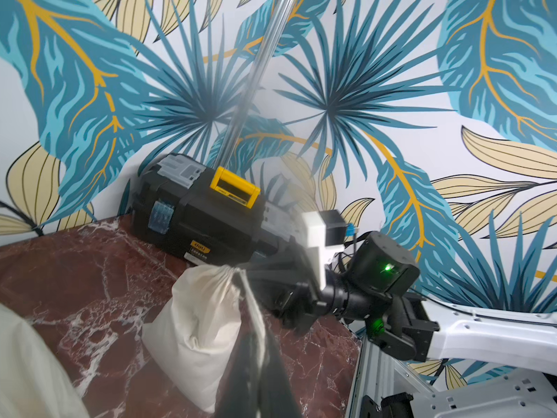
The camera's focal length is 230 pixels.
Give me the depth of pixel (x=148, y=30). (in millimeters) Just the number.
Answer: 431
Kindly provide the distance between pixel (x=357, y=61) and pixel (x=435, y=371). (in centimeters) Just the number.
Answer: 86.4
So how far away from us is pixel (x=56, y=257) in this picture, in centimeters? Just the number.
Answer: 44.1
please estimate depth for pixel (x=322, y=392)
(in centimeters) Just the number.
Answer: 55.2
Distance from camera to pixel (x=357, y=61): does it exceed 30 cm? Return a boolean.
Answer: true
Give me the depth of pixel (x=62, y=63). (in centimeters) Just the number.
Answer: 34.7
